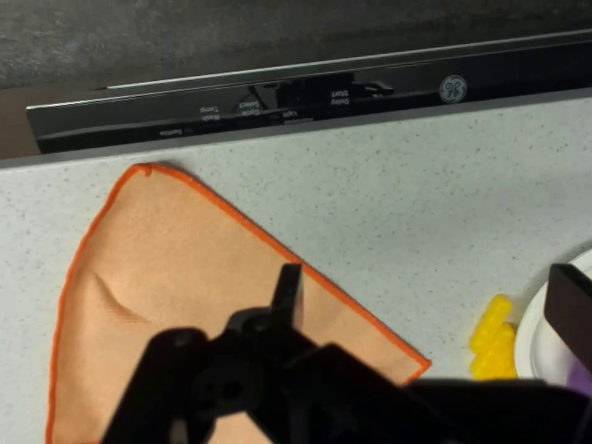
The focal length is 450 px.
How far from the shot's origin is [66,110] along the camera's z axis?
13.93 inches

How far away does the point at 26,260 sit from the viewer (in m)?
0.33

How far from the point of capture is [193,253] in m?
0.32

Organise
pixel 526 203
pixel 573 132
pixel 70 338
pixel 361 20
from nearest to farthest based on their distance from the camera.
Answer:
pixel 573 132 < pixel 526 203 < pixel 70 338 < pixel 361 20

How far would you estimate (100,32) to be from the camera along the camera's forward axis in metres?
1.14

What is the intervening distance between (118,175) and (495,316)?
29.1 cm

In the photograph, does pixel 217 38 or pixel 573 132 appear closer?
pixel 573 132

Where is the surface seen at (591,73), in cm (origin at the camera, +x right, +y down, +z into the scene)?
(22.6, -11.4, 32.9)

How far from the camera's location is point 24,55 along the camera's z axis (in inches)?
45.95

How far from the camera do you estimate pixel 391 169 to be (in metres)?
0.30

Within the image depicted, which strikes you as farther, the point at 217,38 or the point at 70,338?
the point at 217,38

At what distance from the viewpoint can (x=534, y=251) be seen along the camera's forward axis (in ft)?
1.06

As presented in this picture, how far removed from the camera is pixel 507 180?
0.30 meters

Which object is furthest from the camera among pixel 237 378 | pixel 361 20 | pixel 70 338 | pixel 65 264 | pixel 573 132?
pixel 361 20

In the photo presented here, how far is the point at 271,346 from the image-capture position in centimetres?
10.7

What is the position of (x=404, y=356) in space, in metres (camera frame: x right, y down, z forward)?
(0.088, 0.109, 0.361)

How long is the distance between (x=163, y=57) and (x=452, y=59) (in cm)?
97.8

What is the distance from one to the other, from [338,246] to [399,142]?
0.09 metres

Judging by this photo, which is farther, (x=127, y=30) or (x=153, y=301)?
(x=127, y=30)

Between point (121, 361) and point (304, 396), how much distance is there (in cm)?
31.8

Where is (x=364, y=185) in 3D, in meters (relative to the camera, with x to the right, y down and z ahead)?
(0.046, -0.024, 0.303)

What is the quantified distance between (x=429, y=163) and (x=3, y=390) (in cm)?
37.5

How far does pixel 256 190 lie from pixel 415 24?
96.9 cm
